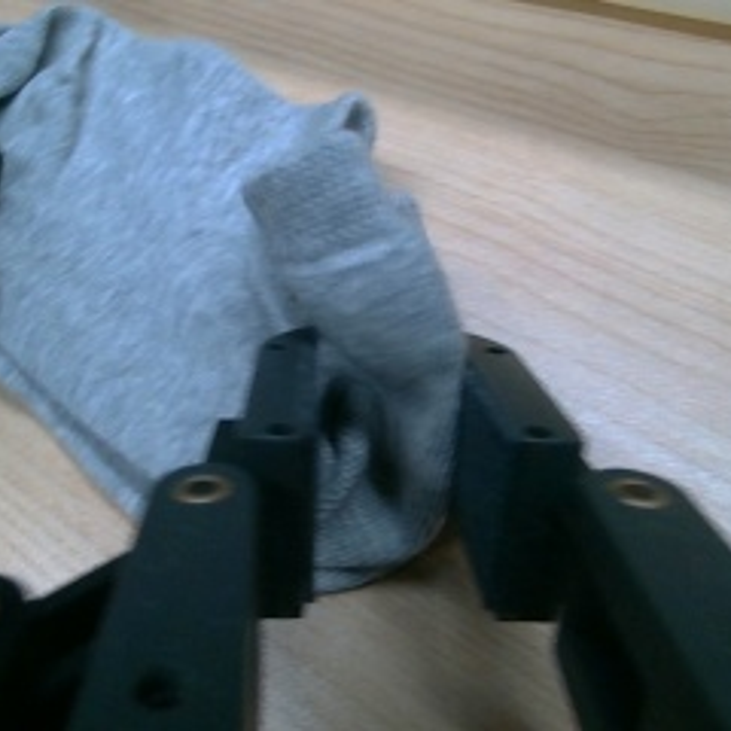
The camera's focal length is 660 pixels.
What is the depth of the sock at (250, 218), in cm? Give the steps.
True size ≈ 8.8 cm
Endpoints: (31, 411), (373, 112)
Size in pixels = sqrt((373 - 31)^2 + (411 - 112)^2) = 454 px
Depth = focal length * true size / size in pixels = 660 * 8.8 / 454 = 12.8 cm
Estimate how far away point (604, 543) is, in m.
0.06
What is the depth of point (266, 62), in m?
0.17
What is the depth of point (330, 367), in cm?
9.5
